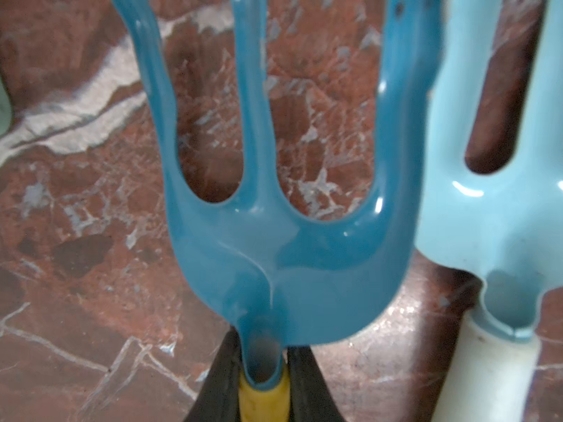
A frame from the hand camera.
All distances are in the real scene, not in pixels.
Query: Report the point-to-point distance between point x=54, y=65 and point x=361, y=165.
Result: 10.2 centimetres or so.
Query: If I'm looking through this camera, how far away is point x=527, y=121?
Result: Looks like 6.9 centimetres.
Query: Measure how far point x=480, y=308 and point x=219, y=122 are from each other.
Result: ~9.9 centimetres
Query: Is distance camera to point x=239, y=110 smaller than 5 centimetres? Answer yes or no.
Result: No.
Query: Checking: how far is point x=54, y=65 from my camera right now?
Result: Point x=54, y=65 sits about 7.0 centimetres away.
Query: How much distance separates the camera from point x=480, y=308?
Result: 7.9 centimetres, roughly.
